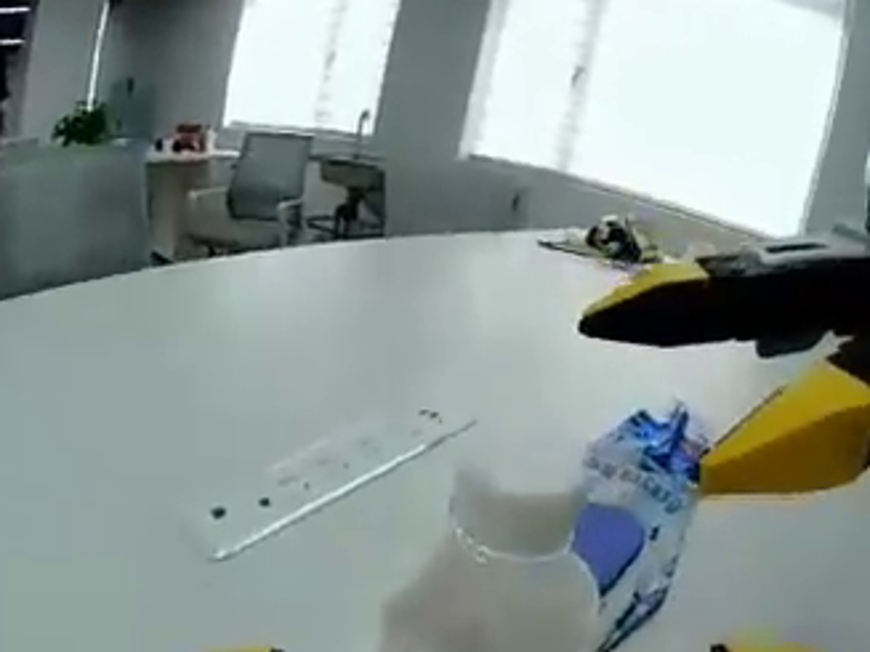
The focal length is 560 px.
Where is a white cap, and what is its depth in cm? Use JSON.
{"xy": [514, 517], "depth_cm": 13.0}
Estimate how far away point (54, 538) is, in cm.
26.7
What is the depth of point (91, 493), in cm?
31.2
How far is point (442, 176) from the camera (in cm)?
282.5
